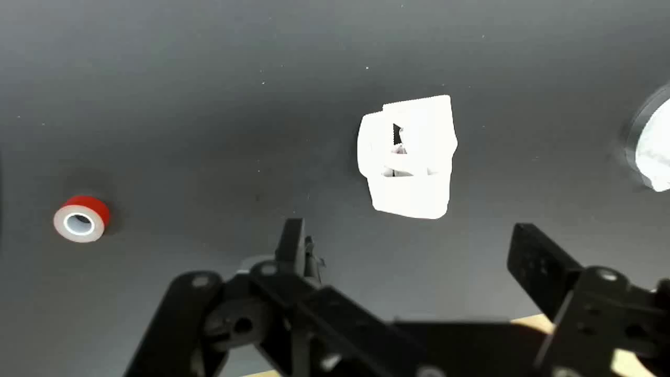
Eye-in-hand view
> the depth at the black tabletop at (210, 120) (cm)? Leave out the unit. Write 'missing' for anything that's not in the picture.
44.7
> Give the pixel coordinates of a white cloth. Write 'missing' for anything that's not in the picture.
(429, 191)
